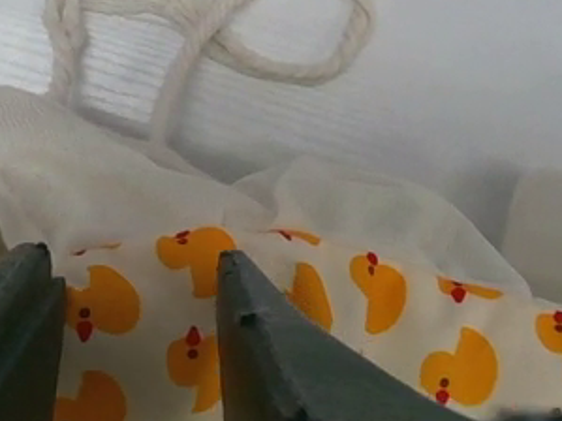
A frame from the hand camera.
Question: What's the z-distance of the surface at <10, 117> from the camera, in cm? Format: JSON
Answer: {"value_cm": 16.8}

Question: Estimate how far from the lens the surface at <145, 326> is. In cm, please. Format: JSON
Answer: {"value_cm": 14.5}

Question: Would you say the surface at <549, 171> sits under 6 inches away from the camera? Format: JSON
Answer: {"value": false}

